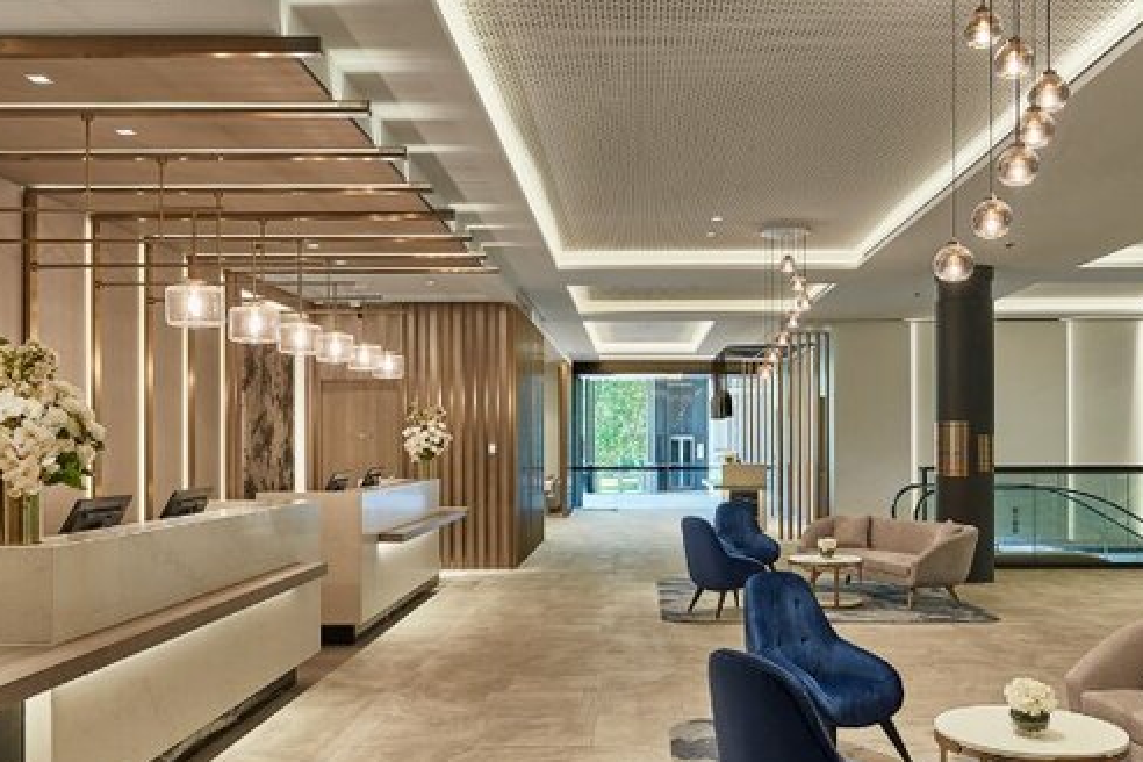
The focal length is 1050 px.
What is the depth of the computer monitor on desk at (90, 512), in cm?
493.8
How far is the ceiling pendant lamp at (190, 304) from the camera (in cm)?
558.2
